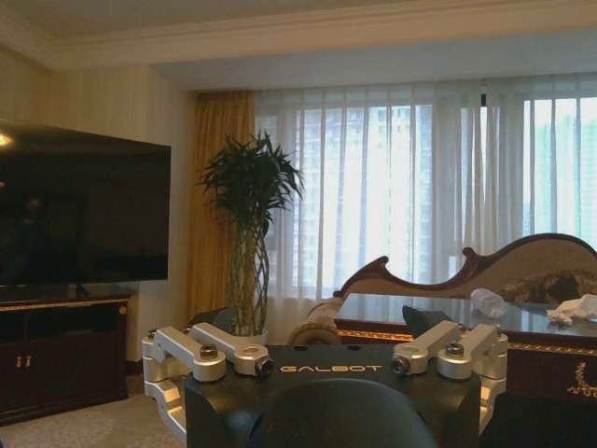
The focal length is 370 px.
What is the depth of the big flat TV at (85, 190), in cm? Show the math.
Physical size: about 89.9 cm
Endpoints: (85, 133), (85, 283)
Size in pixels = 283 - 133 = 150 px
Depth = focal length * physical size / size in pixels = 370 * 89.9 / 150 = 221.8 cm
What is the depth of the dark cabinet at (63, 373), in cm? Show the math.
Physical size: about 58.6 cm
Endpoints: (63, 306), (63, 411)
Size in pixels = 411 - 306 = 105 px
Depth = focal length * physical size / size in pixels = 370 * 58.6 / 105 = 206.5 cm
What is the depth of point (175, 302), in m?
3.100
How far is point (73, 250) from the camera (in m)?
2.160
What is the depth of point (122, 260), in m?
2.345
